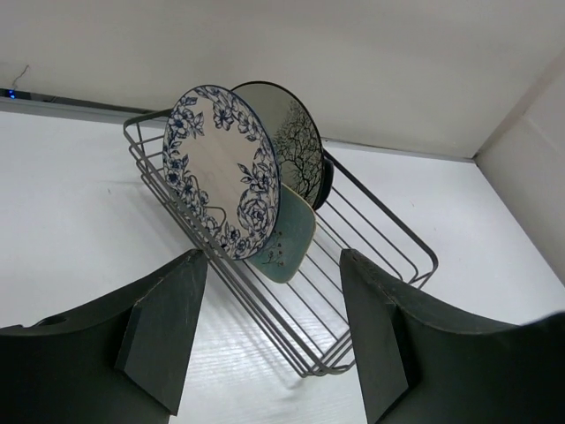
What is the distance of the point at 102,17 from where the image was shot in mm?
505

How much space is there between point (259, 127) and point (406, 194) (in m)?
0.461

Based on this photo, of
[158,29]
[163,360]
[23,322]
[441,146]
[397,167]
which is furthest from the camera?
[441,146]

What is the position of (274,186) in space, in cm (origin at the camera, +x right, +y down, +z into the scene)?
(-1.1, -3.3, 37.5)

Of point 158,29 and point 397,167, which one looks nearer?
point 158,29

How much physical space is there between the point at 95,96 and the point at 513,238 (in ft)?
2.919

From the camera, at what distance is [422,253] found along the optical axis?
2.073ft

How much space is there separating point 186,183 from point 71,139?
21.6cm

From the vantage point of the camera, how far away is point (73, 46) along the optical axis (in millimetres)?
527

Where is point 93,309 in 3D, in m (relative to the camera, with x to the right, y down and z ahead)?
(-0.046, 0.022, 0.083)

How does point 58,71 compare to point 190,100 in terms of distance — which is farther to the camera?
point 58,71

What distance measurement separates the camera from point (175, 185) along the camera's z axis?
0.504 m

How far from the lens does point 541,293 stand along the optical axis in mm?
675

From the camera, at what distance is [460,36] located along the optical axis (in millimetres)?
667

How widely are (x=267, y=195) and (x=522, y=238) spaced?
68.2cm

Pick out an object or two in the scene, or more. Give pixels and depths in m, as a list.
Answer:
- green plate [290,241]: 0.424 m
- beige plate [292,141]: 0.447 m
- floral plate [221,172]: 0.439 m
- rack [388,242]: 0.611 m

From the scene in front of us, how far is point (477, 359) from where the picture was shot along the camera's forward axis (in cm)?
4.8

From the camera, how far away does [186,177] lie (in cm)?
48.5
